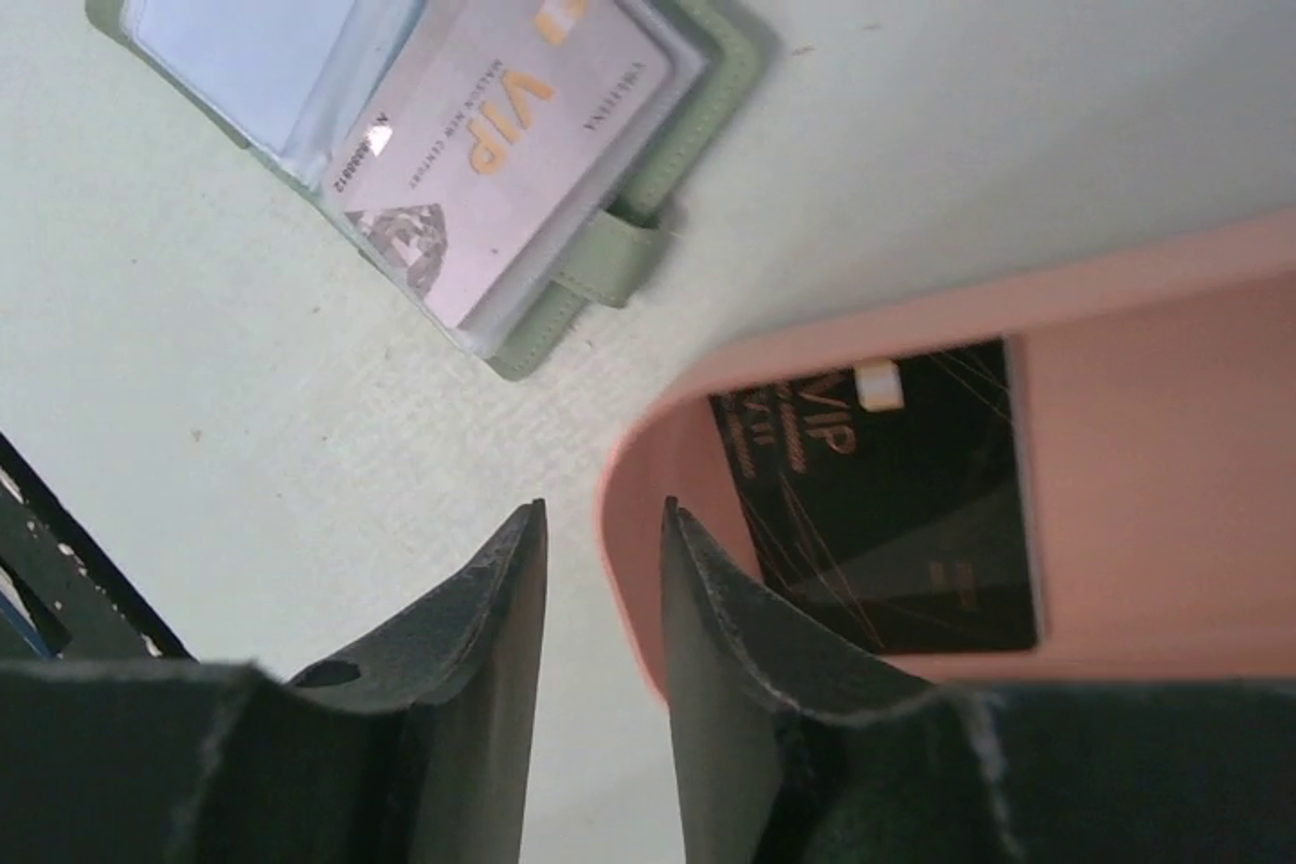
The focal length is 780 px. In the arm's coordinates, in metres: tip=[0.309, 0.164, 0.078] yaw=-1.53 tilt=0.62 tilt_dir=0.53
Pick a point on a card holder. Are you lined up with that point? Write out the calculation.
Card holder: at (611, 256)
Spot straight below the gripper: (642, 465)
Offset right in the picture: about -0.017 m
Offset up in the picture: about 0.043 m
Picture right, in the arm's axes = (cos(yaw), sin(yaw)) = (cos(-1.53), sin(-1.53)) = (0.041, -0.999)
Picture up, in the arm's axes = (-sin(yaw), cos(yaw)) = (0.999, 0.041)
Move = offset right * picture right + offset up * picture up = -0.017 * (0.041, -0.999) + 0.043 * (0.999, 0.041) = (0.042, 0.019) m
Goal = tip + move = (0.309, 0.164) + (0.042, 0.019) = (0.351, 0.183) m
Length of the move = sqrt(0.042^2 + 0.019^2) = 0.046 m
Lined up (within 0.02 m)? 0.046 >= 0.02, so no
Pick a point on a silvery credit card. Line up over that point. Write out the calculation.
Silvery credit card: at (521, 81)
Spot straight below the gripper: (642, 465)
Offset right in the picture: about -0.038 m
Offset up in the picture: about 0.082 m
Picture right, in the arm's axes = (cos(yaw), sin(yaw)) = (cos(-1.53), sin(-1.53)) = (0.041, -0.999)
Picture up, in the arm's axes = (-sin(yaw), cos(yaw)) = (0.999, 0.041)
Move = offset right * picture right + offset up * picture up = -0.038 * (0.041, -0.999) + 0.082 * (0.999, 0.041) = (0.080, 0.041) m
Goal = tip + move = (0.309, 0.164) + (0.080, 0.041) = (0.389, 0.205) m
Length of the move = sqrt(0.080^2 + 0.041^2) = 0.090 m
Lined up before the move (within 0.02 m)? 0.090 >= 0.02, so no
